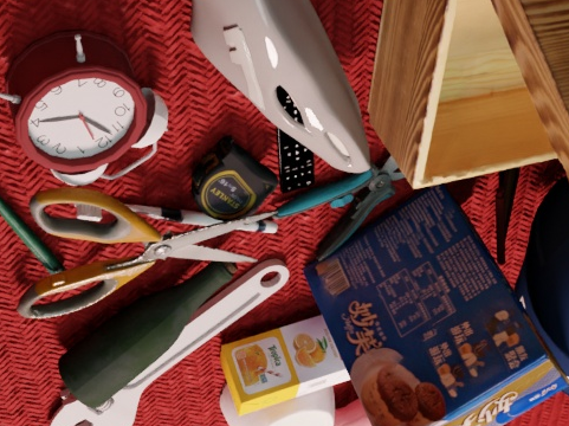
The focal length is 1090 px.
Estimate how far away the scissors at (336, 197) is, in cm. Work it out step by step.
Edge pixels: (314, 258), (404, 175)
True size across the line of sight ~ 10.7 cm
Size in the image = sqrt((404 - 314)**2 + (258 - 175)**2) = 122 px
Depth = focal length * true size / size in the image = 1090 * 10.7 / 122 = 95.6 cm
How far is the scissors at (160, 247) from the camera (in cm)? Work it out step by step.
Edge pixels: (30, 215), (275, 215)
True size across the line of sight ~ 19.1 cm
Size in the image = 275 - 30 = 245 px
Depth = focal length * true size / size in the image = 1090 * 19.1 / 245 = 85.0 cm
